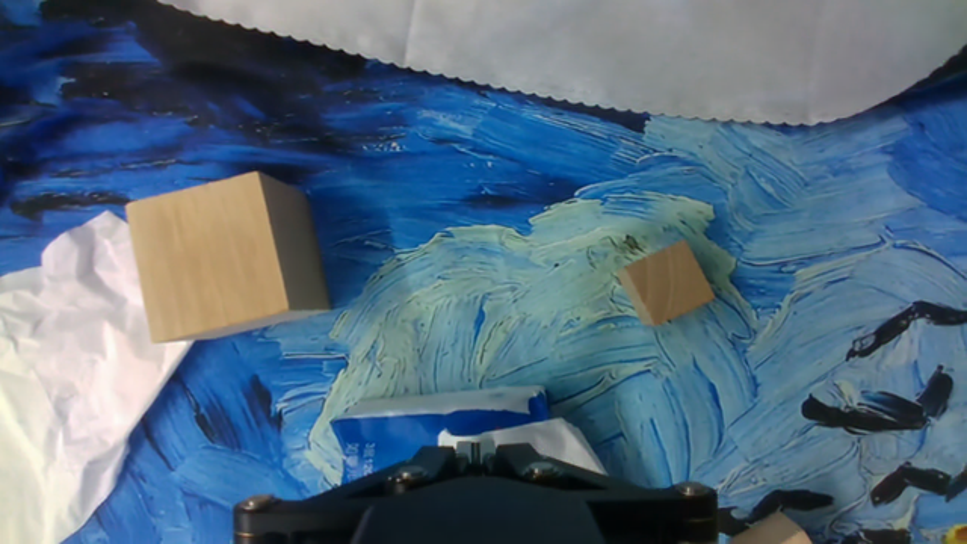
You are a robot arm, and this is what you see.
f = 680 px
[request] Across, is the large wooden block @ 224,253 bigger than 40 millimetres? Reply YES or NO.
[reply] YES
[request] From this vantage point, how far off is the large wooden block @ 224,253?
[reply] roughly 28.3 centimetres
